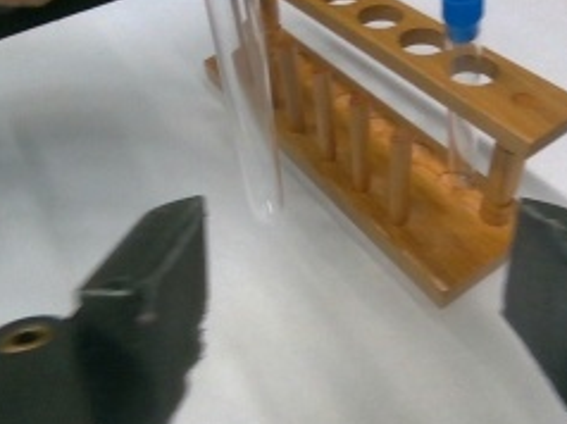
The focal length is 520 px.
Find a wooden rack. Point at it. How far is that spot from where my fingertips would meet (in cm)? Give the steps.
Where the fingertips would meet: at (347, 236), depth ~ 11.2 cm
Wooden rack: at (434, 220), depth ~ 25.9 cm
Ahead = object depth - fingertip depth = 25.9 - 11.2 = 14.7 cm
Right of the fingertips ~ 5.5 cm
Down from the fingertips ~ 0.0 cm
Total distance = sqrt(ahead**2 + right**2 + down**2) = sqrt(14.7**2 + 5.5**2 + 0.0**2) = 15.7 cm
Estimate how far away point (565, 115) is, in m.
0.197
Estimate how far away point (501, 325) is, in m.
0.235
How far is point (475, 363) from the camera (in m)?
0.224
